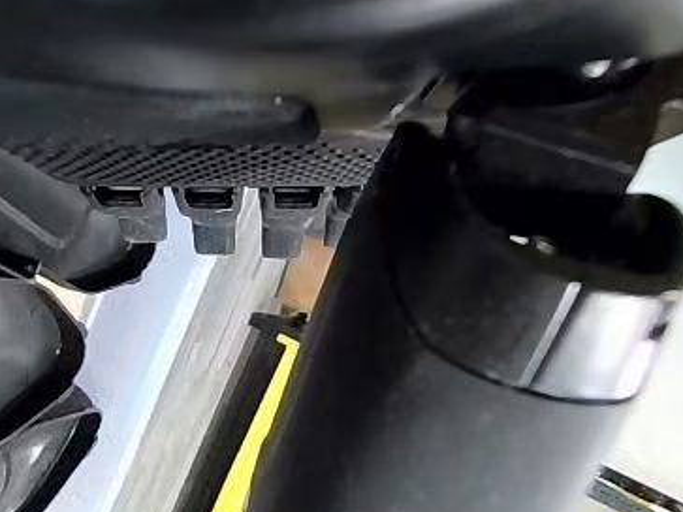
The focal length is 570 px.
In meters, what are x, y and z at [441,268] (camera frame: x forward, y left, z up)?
(0.056, -0.009, -0.001)

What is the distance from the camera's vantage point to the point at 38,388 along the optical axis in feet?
1.28

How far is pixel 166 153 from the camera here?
3.98 inches

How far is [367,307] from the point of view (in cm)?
6.1

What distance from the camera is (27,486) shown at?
1.348 feet

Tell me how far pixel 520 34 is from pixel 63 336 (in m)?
0.42

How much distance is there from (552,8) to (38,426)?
45.7 cm

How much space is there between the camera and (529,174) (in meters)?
0.06

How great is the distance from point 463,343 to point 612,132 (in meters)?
0.02

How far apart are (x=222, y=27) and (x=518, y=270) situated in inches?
1.30

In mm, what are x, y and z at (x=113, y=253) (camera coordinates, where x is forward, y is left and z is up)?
(409, 171, 2)

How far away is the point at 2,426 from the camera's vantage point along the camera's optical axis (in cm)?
36.5

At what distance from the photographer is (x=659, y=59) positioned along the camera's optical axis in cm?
5.9

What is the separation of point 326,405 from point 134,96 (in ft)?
0.13

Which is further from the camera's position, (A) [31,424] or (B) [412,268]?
(A) [31,424]

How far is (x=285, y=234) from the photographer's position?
0.549ft

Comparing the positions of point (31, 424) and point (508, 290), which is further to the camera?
point (31, 424)

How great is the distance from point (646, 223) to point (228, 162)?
6.7 cm

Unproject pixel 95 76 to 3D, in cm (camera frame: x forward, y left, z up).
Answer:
(5.2, 2.3, 1.7)

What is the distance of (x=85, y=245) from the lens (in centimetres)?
38.3

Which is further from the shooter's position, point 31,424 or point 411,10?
point 31,424
